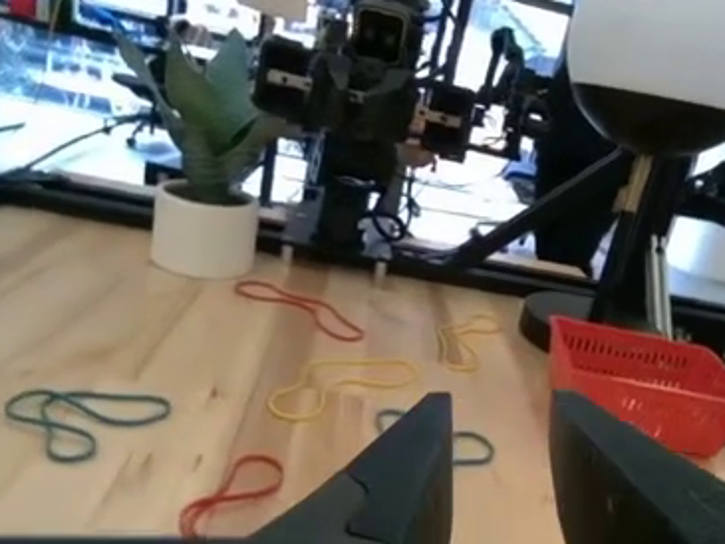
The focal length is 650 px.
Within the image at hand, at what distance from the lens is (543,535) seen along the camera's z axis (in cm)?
36.2

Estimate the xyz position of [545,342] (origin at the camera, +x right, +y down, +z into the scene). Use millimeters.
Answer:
(184, 71, 627)

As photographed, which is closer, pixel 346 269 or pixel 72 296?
pixel 72 296

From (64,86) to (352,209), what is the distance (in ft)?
11.77

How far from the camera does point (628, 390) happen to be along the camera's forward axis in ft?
1.47

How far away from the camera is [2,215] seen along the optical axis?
727mm

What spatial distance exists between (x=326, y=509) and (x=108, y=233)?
72.0 centimetres

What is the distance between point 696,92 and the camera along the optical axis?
52.2 centimetres

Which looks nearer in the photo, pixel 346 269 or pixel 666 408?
pixel 666 408

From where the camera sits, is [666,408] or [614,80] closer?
[666,408]

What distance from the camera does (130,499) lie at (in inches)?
13.66

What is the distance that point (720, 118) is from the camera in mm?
523

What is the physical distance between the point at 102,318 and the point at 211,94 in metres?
0.22

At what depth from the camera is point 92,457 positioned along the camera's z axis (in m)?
0.38

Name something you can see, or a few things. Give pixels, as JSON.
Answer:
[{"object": "red band", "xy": [239, 493]}, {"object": "bin", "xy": [654, 382]}]

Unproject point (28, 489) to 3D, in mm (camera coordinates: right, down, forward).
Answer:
(-168, 111, 344)

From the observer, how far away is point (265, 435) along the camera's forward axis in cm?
41.9

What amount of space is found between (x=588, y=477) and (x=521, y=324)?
60.3cm
